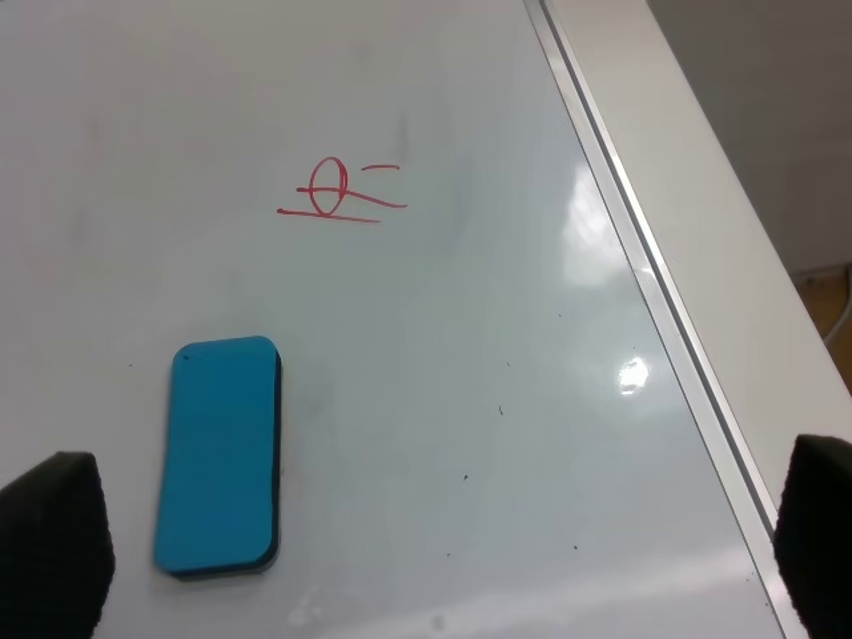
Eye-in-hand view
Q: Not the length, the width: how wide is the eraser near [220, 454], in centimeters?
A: 5.2cm
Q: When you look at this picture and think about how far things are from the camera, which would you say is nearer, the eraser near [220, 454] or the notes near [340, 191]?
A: the eraser
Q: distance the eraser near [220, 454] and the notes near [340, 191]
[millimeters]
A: 185mm
